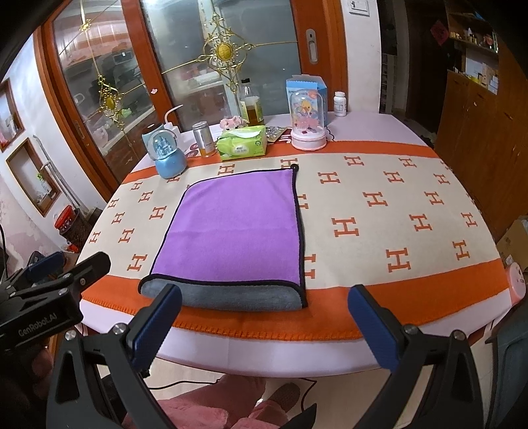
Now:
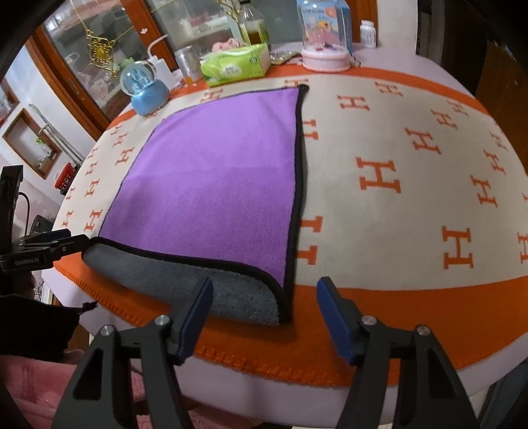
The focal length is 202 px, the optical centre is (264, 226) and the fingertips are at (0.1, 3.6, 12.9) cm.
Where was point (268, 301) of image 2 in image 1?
[295, 297]
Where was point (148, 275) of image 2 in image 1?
[214, 295]
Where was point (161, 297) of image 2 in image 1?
[226, 308]
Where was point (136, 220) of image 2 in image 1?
[192, 262]
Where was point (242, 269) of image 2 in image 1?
[279, 283]
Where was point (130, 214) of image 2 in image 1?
[185, 257]
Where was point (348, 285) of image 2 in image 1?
[333, 285]
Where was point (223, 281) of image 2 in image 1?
[270, 290]
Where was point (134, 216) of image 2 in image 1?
[190, 259]
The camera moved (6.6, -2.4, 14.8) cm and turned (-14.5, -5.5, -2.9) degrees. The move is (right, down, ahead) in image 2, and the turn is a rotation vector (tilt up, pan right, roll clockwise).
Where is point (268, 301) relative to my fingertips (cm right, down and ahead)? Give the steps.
In image 1: (295, 297)
Lens distortion: small
Corrected for the turn = (295, 297) rotated by (14.5, 5.5, 2.9) degrees = (311, 246)
Parallax in y = 246 − 301 = -55 px
Pixels from centre = 246 − 226 = 20 px
Depth = (focal length × move down − pixels from centre × move ahead) / parallax = (202 × (-2.4) − 20 × 14.8) / (-55) = (-484.8 − 296) / (-55) = -780.8 / (-55) = 14.2 cm
Right of the camera ≈ 0.3 cm
Down from the camera ≈ 5.5 cm
Offset = (right, down, depth) − fingertips = (0.3, 5.5, 14.2) − (0.1, 3.6, 12.9) = (0.2, 1.9, 1.3) cm
Between the fingers? no
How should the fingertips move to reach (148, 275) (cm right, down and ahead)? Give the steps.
In image 1: (214, 295)
Lens distortion: too large to triangulate
Estimated depth ≈ 17.9 cm
Right of the camera ≈ -12.0 cm
Down from the camera ≈ 5.0 cm
Offset = (right, down, depth) − fingertips = (-12.0, 5.0, 17.9) − (0.1, 3.6, 12.9) = (-12.1, 1.4, 5.0) cm
Between the fingers? no
